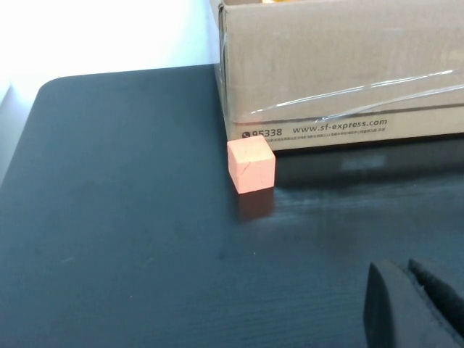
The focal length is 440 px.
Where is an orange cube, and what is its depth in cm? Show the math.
Location: (251, 164)
Edges: (246, 138), (257, 190)
Size in the image = sqrt((257 - 246)**2 + (190 - 138)**2) = 53 px
True size ~ 4.9 cm
Depth = focal length * true size / size in the image = 440 * 4.9 / 53 = 40.7 cm
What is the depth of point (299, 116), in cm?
41.3
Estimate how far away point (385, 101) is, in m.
0.411
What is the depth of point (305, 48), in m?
0.367
